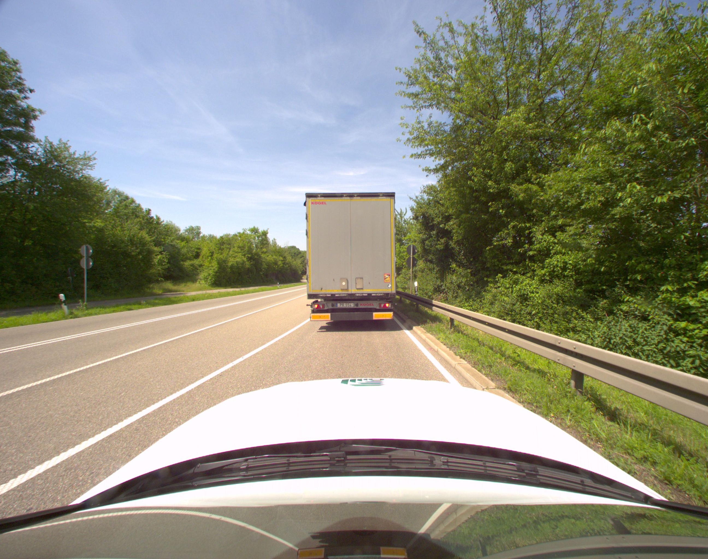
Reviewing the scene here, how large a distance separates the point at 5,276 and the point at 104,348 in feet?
59.2

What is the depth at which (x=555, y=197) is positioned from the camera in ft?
16.5

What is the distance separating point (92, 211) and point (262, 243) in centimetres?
4663

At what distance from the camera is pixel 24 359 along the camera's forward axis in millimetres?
5118

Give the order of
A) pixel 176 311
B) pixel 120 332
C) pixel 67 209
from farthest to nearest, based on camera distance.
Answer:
pixel 67 209, pixel 176 311, pixel 120 332

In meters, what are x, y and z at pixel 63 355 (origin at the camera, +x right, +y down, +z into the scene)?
(-6.02, 1.57, 5.40)

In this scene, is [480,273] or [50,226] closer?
[480,273]

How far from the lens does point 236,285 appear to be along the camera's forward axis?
47.1m

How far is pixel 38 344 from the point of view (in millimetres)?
6473

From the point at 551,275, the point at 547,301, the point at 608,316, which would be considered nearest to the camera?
the point at 608,316

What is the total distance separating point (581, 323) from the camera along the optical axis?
5467mm

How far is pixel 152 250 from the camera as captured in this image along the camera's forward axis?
26.3 meters

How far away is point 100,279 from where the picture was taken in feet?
73.1

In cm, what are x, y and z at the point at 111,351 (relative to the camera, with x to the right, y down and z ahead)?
(-536, 157, 574)

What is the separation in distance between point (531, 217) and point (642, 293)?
3.76 metres

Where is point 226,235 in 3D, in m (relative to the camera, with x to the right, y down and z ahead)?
(-35.92, -11.38, 71.73)

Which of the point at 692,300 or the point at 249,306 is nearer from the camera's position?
the point at 692,300

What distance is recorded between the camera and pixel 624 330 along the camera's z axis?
4487mm

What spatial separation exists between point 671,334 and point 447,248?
1080 cm

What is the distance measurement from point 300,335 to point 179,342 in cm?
285

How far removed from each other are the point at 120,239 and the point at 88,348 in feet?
83.4

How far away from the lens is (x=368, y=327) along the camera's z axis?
8.02 metres

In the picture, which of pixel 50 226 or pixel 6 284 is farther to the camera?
pixel 50 226
